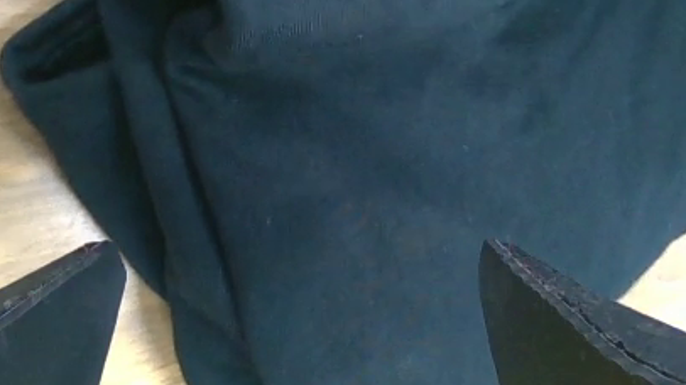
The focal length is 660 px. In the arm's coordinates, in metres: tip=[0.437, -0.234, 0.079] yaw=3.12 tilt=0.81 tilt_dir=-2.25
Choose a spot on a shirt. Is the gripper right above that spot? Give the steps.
Shirt: pixel (458, 71)
Where the gripper would land: (236, 214)
Offset right in the picture ~ 0.080 m
Offset up in the picture ~ 0.033 m
Picture right, in the arm's axes = (cos(yaw), sin(yaw)) = (cos(3.12), sin(3.12)) = (-1.000, 0.022)
Picture up, in the arm's axes = (-sin(yaw), cos(yaw)) = (-0.022, -1.000)
Move = offset right * picture right + offset up * picture up = 0.080 * (-1.000, 0.022) + 0.033 * (-0.022, -1.000) = (-0.081, -0.031) m
Goal = tip + move = (0.437, -0.234) + (-0.081, -0.031) = (0.356, -0.265) m
Length of the move = sqrt((-0.081)**2 + (-0.031)**2) = 0.087 m
Lined up (within 0.02 m)? 0.087 >= 0.02, so no
